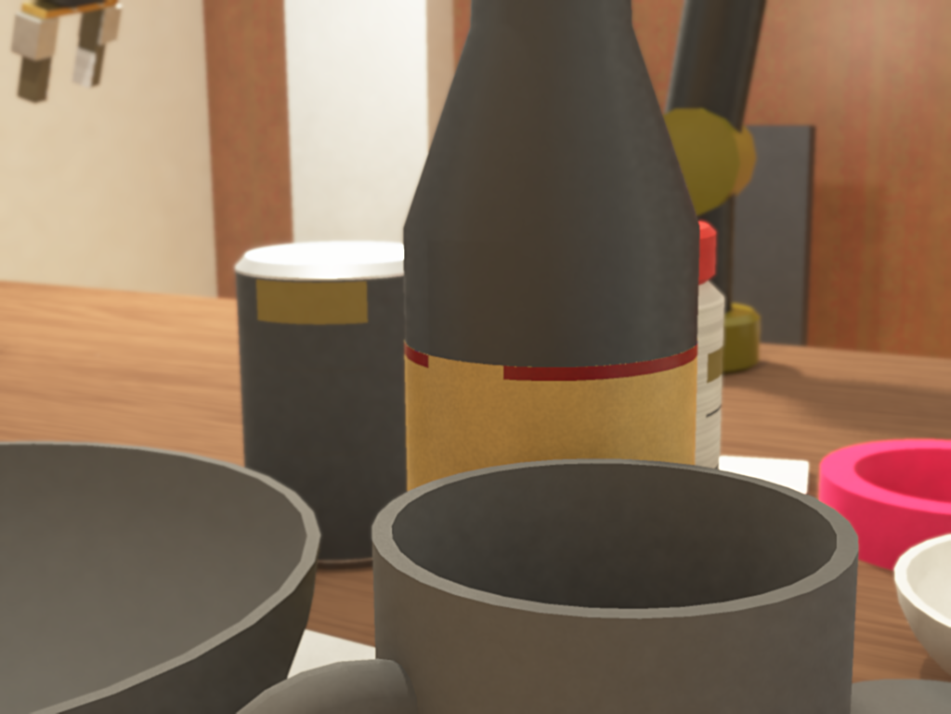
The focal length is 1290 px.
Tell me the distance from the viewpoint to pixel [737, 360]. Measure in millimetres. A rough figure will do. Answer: 774 mm
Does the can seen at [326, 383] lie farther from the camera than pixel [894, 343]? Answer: Nope
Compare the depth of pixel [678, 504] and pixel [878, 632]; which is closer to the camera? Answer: Pixel [678, 504]
